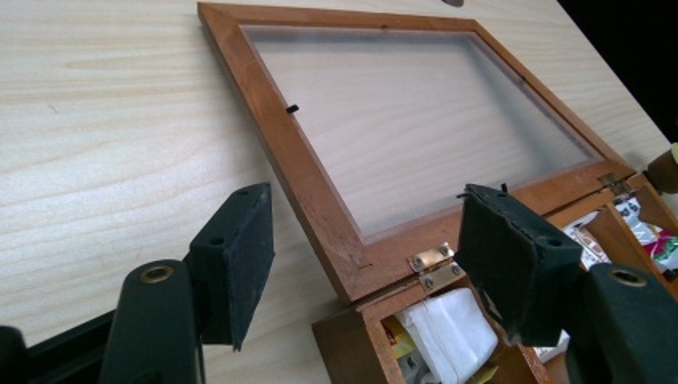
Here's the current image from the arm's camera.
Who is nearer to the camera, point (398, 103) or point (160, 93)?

Point (160, 93)

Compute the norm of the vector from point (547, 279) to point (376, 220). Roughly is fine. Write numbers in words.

Fourteen centimetres

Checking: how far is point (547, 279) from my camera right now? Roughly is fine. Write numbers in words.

Seven centimetres

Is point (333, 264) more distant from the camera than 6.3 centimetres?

Yes

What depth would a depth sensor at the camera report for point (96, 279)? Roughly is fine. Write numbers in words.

Fourteen centimetres

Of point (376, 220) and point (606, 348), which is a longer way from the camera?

Point (376, 220)

